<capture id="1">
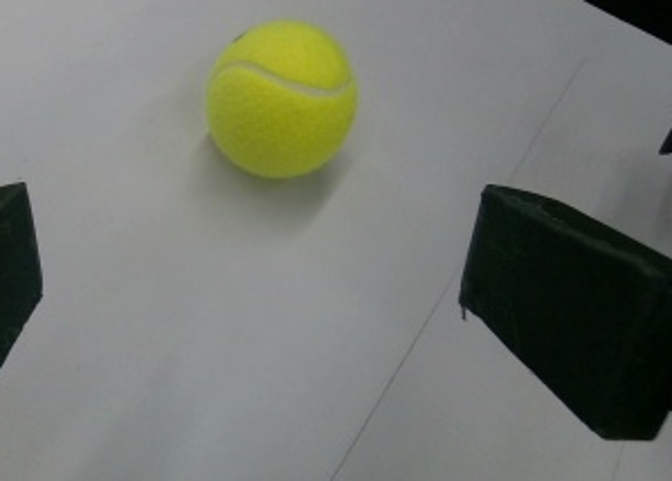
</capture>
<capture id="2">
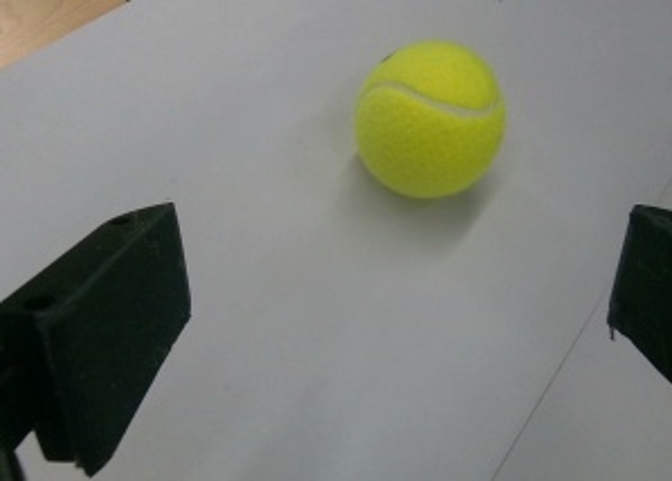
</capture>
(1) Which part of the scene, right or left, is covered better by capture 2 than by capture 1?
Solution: Left.
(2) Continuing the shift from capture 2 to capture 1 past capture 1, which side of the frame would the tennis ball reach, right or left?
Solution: Left.
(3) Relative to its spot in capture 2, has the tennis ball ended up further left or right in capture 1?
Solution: Left.
